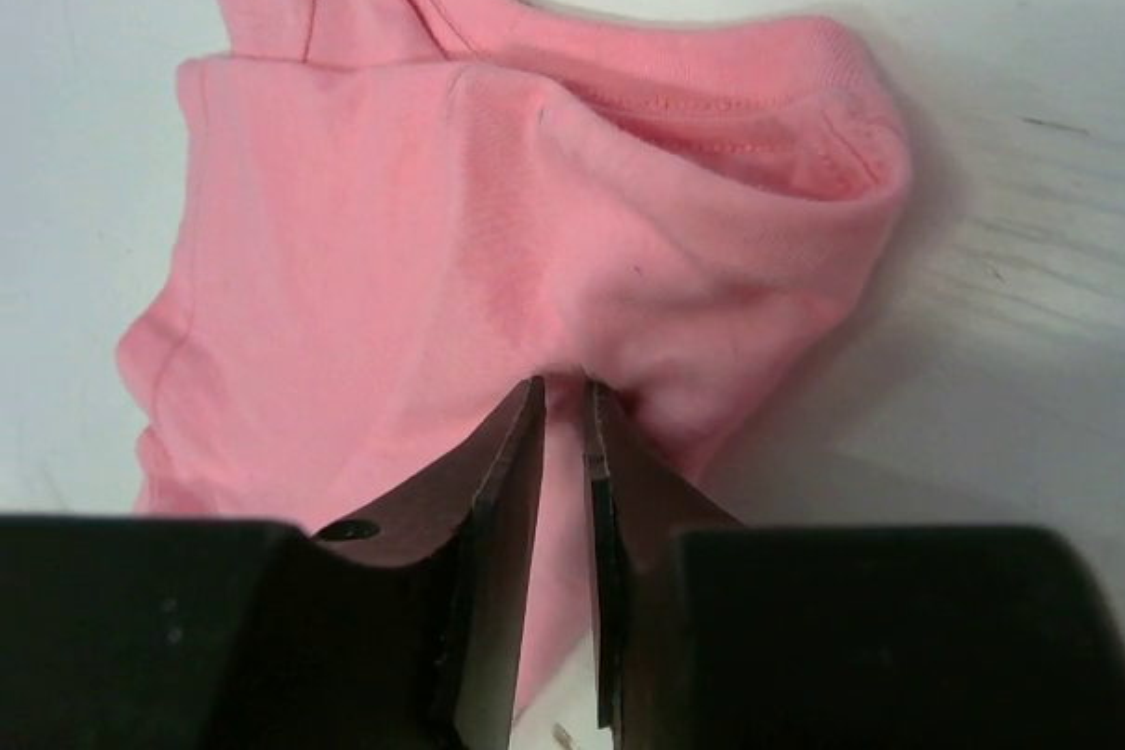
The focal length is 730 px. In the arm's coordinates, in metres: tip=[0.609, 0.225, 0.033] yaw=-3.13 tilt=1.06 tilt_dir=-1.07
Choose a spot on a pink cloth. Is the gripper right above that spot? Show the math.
Pink cloth: at (460, 190)
Spot straight below the gripper: (569, 394)
Offset right in the picture ≈ -0.025 m
Offset up in the picture ≈ 0.043 m
Picture right, in the arm's axes = (cos(yaw), sin(yaw)) = (cos(-3.13), sin(-3.13)) = (-1.000, -0.012)
Picture up, in the arm's axes = (-sin(yaw), cos(yaw)) = (0.012, -1.000)
Move = offset right × picture right + offset up × picture up = -0.025 × (-1.000, -0.012) + 0.043 × (0.012, -1.000) = (0.026, -0.043) m
Target = tip + move = (0.609, 0.225) + (0.026, -0.043) = (0.635, 0.182) m
Distance to move = √(0.026² + (-0.043)²) = 0.050 m
Lined up (within 0.02 m)? 0.050 ≥ 0.02, so no
